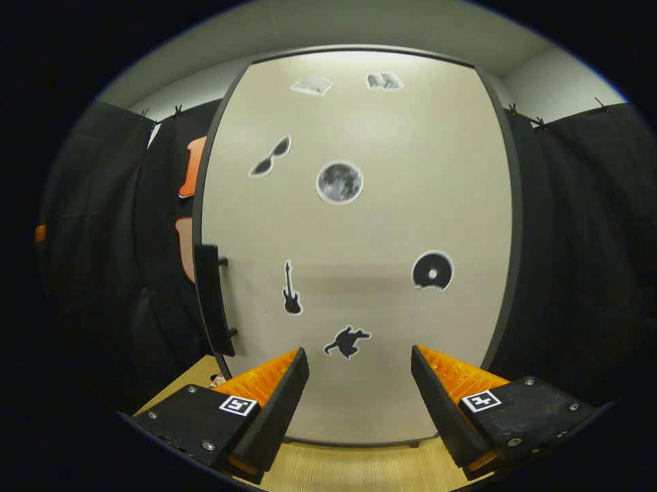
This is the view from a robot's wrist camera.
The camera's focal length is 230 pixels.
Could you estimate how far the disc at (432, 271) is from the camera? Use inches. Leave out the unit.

8.5

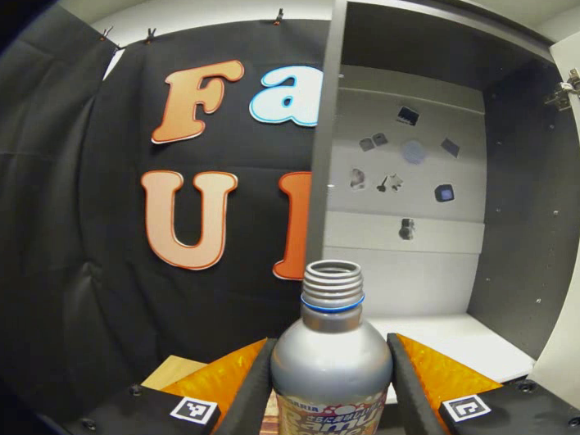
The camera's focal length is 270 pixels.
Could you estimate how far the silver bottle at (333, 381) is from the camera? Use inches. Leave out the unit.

3.4

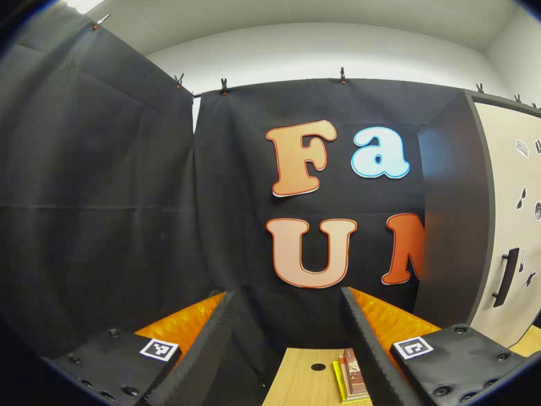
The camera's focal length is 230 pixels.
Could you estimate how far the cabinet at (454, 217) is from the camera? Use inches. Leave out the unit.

15.3

